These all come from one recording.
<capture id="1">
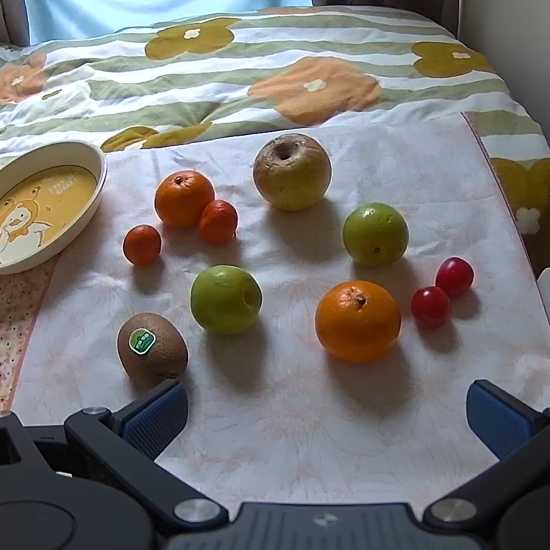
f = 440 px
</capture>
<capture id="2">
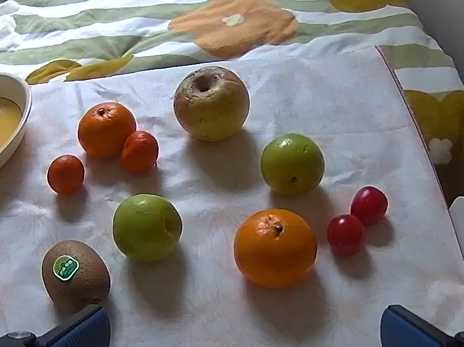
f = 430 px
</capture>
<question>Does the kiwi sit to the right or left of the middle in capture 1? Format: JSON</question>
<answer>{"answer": "left"}</answer>
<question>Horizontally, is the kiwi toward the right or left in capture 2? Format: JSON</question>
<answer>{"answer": "left"}</answer>
